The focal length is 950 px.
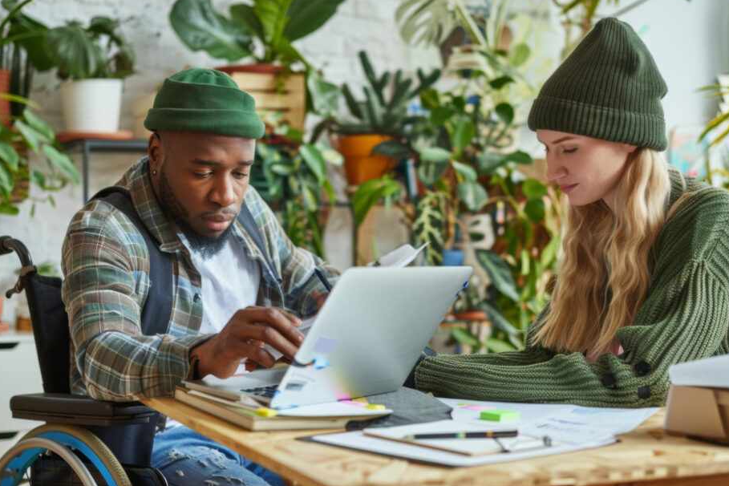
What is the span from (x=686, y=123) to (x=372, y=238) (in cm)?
162

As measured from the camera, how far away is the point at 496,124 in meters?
3.96

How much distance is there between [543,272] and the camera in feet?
12.8

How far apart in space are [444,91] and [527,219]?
28.7 inches

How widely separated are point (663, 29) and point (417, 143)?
1.47 m

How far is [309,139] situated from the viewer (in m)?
4.05

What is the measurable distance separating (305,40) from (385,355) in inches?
114

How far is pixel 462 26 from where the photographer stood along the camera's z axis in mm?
4219

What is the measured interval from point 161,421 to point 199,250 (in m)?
0.35

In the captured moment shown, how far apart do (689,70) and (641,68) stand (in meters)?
3.04

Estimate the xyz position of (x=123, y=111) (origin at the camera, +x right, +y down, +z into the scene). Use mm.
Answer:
(-953, -518, 3760)

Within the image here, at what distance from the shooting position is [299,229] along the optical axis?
372 centimetres

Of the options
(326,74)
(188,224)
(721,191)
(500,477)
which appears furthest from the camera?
(326,74)

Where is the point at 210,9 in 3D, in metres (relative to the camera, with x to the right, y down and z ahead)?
(-0.59, -0.90, 3.66)

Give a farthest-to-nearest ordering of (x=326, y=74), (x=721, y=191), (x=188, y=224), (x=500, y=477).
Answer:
(x=326, y=74) > (x=188, y=224) > (x=721, y=191) > (x=500, y=477)

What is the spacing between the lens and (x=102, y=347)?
151 centimetres

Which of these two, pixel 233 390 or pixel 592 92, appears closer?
pixel 233 390

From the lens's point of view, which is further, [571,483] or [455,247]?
[455,247]

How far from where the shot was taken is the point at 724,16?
446 centimetres

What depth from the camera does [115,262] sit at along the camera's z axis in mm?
1692

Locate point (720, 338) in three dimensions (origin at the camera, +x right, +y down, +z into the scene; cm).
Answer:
(54, 14, 143)

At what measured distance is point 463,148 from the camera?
12.2ft

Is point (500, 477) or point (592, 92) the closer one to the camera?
point (500, 477)
